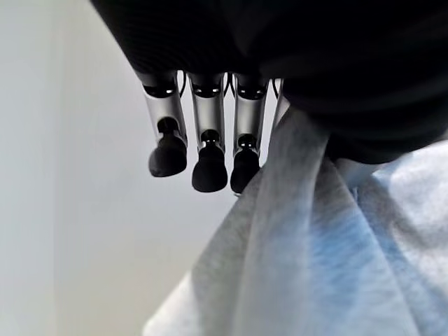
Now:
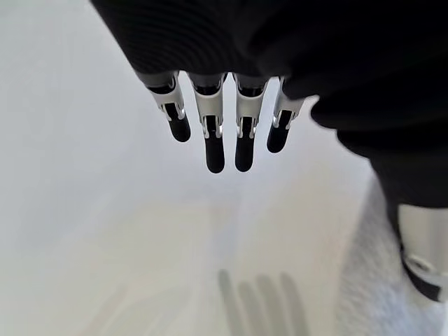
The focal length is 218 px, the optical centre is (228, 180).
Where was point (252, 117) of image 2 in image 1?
moved
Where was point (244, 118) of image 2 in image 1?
moved
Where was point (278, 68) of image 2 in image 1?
on the gripper
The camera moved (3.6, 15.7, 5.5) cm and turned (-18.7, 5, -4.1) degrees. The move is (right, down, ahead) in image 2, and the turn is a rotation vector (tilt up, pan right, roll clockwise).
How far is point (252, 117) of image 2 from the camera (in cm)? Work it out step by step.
Match in image 1: it moved, so can't triangulate
Depth ≈ 12.2 cm
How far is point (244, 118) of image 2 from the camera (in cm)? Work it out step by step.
Match in image 1: it moved, so can't triangulate
Depth ≈ 12.4 cm
